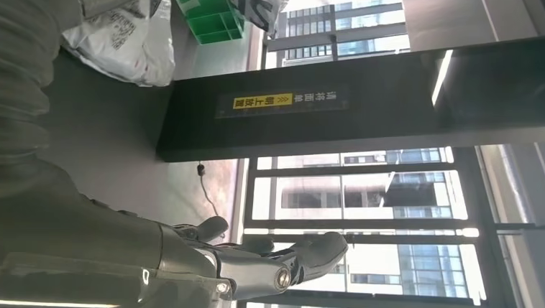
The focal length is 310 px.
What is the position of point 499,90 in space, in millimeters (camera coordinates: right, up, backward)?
(266, 75, -373)

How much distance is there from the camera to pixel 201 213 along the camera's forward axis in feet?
2.007

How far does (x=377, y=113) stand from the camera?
0.395 meters

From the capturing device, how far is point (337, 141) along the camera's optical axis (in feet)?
1.281

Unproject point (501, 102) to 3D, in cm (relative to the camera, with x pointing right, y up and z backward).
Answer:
(26.3, 5.9, -36.6)

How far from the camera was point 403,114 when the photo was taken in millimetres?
387

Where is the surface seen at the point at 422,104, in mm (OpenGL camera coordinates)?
(183, 60, -387)

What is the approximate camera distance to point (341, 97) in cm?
41.8

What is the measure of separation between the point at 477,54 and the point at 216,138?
1.157ft

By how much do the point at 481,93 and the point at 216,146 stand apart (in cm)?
33.3

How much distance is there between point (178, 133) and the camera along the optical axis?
450 mm

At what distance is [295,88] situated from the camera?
1.448 ft

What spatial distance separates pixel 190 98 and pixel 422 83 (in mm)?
326

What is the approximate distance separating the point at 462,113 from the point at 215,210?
1.658 feet

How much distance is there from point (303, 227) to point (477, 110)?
2.535m

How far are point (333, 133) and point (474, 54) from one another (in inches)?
8.07

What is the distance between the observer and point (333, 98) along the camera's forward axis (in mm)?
420

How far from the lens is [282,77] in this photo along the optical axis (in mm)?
456
